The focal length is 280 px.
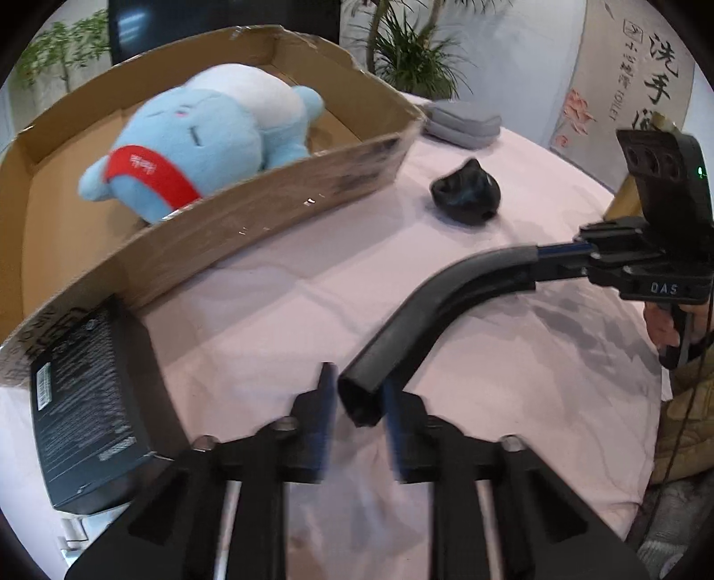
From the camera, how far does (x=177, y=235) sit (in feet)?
0.393

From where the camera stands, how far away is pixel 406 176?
0.914 feet

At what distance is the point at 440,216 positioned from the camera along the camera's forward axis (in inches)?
9.34

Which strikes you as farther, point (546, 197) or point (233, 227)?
point (546, 197)

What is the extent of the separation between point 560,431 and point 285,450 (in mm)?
163

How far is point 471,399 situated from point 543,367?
0.063 meters

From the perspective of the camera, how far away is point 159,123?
0.108m

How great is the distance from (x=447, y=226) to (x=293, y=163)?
14.8cm

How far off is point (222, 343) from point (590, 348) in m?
0.268

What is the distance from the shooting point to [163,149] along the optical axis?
0.110 metres

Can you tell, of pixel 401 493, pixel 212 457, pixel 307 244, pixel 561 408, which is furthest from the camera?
pixel 307 244

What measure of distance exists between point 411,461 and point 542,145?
1.955 m

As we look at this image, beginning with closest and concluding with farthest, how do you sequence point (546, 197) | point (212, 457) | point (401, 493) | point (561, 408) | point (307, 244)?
1. point (212, 457)
2. point (401, 493)
3. point (561, 408)
4. point (307, 244)
5. point (546, 197)

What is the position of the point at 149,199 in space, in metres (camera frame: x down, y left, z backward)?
(-0.057, 0.123, -0.121)

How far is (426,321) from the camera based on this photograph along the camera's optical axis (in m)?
0.124

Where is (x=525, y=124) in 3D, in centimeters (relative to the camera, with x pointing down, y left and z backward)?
(-108.1, -106.9, -125.2)

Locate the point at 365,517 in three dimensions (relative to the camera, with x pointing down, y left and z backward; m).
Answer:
(0.106, -0.004, -0.099)

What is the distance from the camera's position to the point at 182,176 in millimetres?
122

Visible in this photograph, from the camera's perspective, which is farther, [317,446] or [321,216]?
[321,216]

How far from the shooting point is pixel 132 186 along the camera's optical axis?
11.4 cm

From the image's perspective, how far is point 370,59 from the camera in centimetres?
114.9

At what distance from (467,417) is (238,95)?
9.86 inches

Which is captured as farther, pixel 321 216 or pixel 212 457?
pixel 321 216
